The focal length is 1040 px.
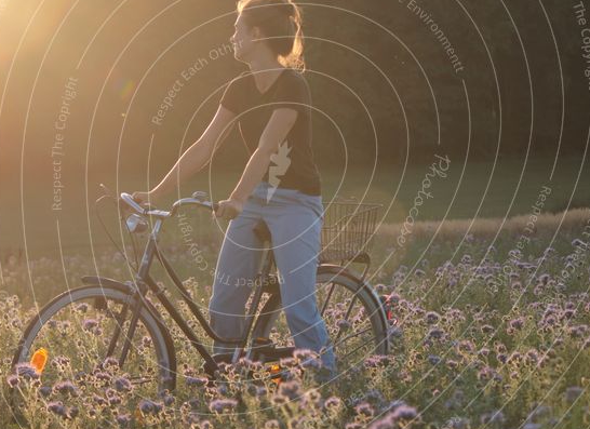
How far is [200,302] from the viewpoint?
9193mm

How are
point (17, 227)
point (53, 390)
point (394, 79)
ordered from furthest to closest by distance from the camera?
point (394, 79), point (17, 227), point (53, 390)

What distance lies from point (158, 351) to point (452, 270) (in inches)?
166

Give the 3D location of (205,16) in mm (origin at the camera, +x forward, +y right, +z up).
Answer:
(24445, -2105, 4669)

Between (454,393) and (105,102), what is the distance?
18.7 m

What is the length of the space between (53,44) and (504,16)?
528 inches

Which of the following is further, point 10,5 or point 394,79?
point 394,79

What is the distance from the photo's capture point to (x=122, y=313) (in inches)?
239

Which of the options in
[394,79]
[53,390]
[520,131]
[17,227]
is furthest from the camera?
[520,131]

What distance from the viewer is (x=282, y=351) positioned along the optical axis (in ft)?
21.6

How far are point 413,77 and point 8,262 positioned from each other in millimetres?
16014

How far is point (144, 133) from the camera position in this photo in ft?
74.1

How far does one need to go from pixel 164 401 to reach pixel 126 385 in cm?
30

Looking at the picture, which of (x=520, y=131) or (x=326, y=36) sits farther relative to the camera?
(x=520, y=131)

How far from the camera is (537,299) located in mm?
8677

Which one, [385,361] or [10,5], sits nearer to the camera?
[385,361]

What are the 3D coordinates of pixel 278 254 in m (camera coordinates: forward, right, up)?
(6.22, -0.10, -0.24)

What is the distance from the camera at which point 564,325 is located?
6.75 m

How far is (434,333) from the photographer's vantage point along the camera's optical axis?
270 inches

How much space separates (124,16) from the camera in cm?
2451

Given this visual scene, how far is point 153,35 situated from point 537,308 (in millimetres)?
17602

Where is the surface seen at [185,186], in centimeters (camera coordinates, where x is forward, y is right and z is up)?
(2397, -254, 65)

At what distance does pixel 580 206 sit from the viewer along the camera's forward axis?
2083cm
